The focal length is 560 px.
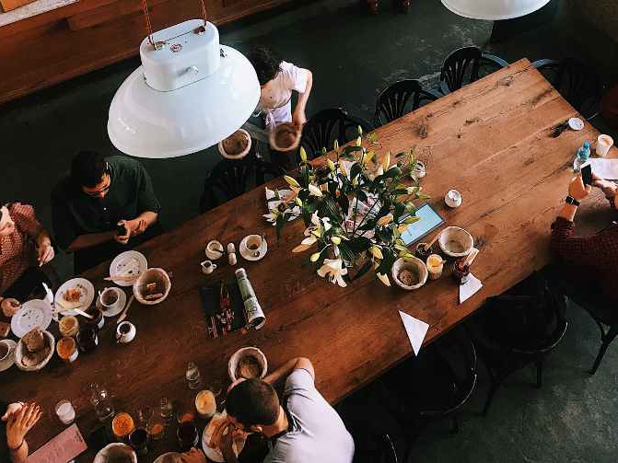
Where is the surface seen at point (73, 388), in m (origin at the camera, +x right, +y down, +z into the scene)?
(-1.12, 0.75, 2.67)

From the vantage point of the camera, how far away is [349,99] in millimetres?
5014

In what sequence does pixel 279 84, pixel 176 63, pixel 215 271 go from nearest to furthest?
pixel 176 63 → pixel 215 271 → pixel 279 84

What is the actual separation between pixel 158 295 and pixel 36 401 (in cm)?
74

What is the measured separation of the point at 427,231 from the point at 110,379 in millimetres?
1833

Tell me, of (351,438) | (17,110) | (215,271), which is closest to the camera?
(351,438)

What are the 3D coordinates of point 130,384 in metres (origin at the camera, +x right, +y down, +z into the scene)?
(-0.86, 0.73, 2.69)

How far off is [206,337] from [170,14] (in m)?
3.48

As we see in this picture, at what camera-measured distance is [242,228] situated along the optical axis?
3198 mm

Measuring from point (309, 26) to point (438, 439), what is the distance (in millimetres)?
4096

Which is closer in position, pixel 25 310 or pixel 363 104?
pixel 25 310

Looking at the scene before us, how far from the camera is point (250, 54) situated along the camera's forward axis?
3448mm

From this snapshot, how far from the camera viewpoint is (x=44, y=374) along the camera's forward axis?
271 centimetres

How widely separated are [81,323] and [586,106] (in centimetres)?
433

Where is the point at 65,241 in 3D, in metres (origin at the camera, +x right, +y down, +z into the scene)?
(-1.41, 0.06, 3.27)

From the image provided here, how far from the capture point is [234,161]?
3518 mm

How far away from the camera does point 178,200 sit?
441 cm

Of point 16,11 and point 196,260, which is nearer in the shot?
point 196,260

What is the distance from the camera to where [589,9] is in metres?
5.04

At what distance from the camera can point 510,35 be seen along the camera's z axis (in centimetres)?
540

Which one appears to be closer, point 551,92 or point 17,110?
point 551,92

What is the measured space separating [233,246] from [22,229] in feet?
4.04

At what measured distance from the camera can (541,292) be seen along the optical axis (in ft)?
10.3
